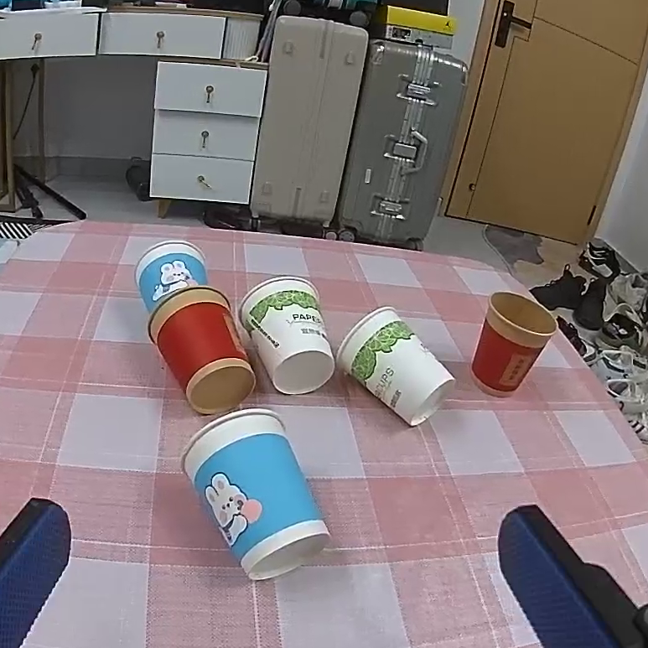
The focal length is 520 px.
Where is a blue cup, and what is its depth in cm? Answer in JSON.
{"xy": [243, 471], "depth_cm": 28.6}
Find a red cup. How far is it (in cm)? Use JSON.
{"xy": [192, 327], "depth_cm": 39.7}
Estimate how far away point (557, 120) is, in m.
2.06
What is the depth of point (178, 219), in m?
1.81
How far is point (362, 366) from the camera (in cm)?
42.6
